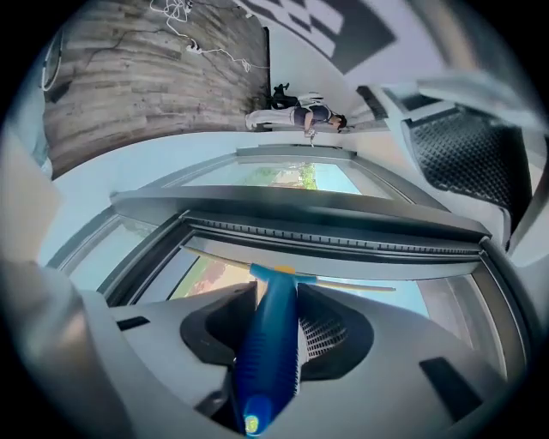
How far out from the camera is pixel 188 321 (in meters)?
0.049
